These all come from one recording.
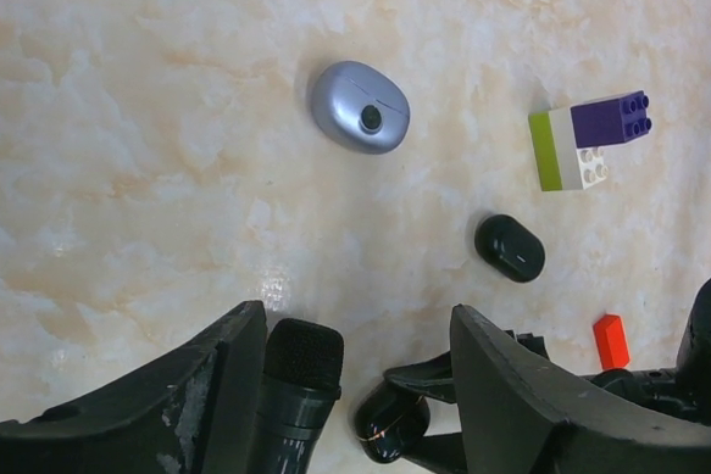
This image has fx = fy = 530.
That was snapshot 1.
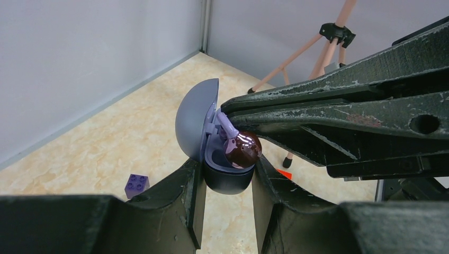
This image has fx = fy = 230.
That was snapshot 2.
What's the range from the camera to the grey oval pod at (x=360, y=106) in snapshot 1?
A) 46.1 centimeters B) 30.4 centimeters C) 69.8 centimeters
B) 30.4 centimeters
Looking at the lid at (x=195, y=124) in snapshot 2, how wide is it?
1.8 centimeters
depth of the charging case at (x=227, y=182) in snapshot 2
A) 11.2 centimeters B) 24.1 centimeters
A) 11.2 centimeters
